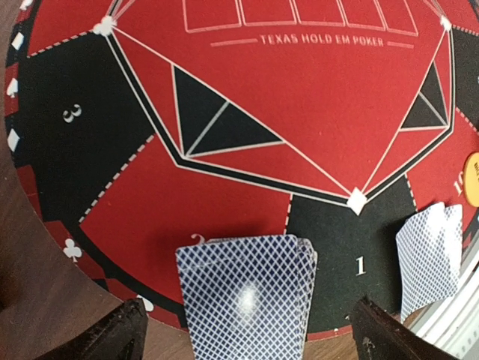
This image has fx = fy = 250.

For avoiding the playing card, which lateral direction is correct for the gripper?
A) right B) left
B)
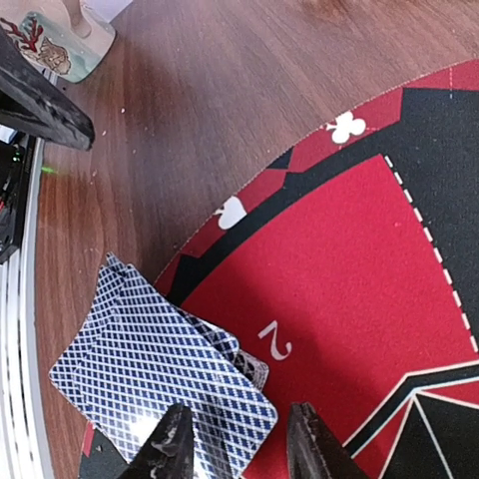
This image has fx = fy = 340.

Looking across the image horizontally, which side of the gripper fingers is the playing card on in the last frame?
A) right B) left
B)
